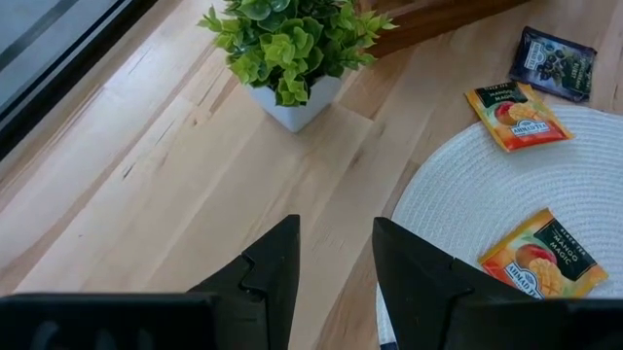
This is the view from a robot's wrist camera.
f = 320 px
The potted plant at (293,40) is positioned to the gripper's left.
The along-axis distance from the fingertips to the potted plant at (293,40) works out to 95 millimetres.
